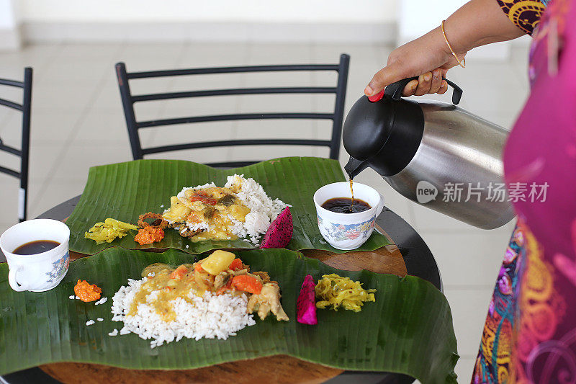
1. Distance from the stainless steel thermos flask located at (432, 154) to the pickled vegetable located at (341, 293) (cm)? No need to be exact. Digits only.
20
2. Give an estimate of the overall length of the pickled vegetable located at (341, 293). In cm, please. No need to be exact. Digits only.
7
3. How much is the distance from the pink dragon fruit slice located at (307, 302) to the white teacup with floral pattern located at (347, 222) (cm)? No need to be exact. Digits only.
14
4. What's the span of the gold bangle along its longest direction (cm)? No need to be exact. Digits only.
7
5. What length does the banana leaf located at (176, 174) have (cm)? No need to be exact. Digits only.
44
